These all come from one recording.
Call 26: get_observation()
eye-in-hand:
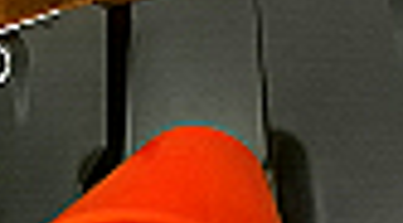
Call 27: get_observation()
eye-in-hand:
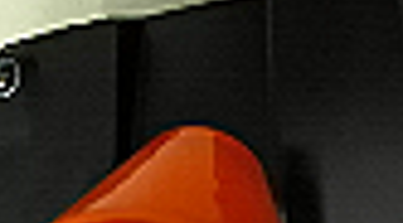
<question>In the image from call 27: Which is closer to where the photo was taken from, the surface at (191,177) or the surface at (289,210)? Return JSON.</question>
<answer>{"estimate": "surface at (191,177)"}</answer>
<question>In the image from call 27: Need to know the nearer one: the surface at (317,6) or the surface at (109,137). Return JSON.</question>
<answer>{"estimate": "surface at (317,6)"}</answer>
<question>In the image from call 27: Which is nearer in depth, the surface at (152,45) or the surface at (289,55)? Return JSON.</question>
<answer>{"estimate": "surface at (289,55)"}</answer>
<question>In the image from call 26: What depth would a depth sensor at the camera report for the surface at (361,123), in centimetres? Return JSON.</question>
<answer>{"estimate_cm": 39.2}</answer>
